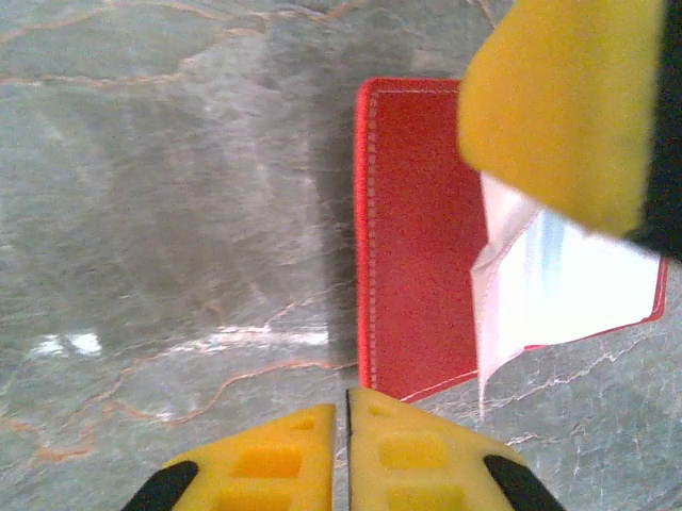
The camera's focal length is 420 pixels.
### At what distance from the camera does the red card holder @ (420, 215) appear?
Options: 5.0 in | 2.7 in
5.0 in

